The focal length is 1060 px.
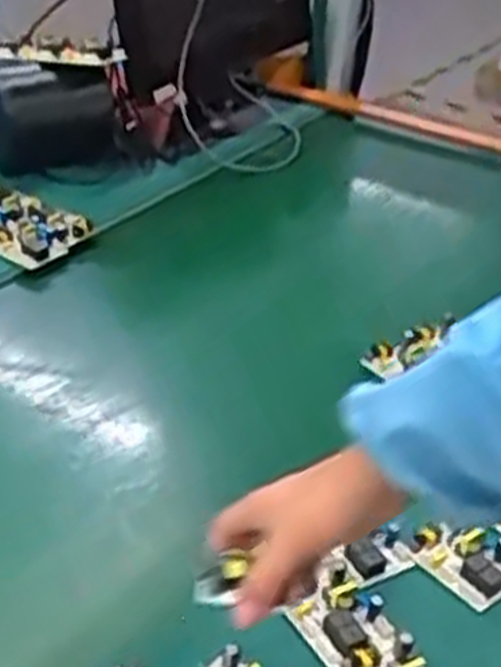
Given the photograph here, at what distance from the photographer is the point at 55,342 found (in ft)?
4.004

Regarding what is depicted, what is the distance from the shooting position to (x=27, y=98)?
1.533m

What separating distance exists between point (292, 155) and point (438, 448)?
114.5cm

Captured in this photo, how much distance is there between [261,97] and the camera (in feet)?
5.917

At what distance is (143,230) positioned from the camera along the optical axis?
1441mm

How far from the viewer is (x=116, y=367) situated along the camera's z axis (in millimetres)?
1249

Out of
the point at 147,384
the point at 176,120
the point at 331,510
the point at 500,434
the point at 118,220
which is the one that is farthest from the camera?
the point at 176,120

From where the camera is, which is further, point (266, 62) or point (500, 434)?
point (266, 62)

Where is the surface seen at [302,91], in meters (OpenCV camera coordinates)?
(0.087, -0.415, 1.869)

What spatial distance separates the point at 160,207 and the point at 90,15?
0.276 metres

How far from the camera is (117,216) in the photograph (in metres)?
1.442

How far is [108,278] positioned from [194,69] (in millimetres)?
405

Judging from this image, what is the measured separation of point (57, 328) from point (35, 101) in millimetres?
449

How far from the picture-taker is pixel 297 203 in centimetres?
160.0

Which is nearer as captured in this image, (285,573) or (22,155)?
(285,573)

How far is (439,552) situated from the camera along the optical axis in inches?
34.66

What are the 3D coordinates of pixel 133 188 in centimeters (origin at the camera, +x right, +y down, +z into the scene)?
(-16.8, -20.7, 151.4)

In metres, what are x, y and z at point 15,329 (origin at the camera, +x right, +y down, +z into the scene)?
(-0.276, -0.005, 1.224)

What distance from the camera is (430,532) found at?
2.936ft

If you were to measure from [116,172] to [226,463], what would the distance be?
0.460 metres

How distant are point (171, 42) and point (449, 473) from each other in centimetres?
106.3

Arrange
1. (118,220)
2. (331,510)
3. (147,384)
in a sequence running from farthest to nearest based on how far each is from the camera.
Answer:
(118,220), (147,384), (331,510)

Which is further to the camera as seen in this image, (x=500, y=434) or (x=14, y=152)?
(x=14, y=152)
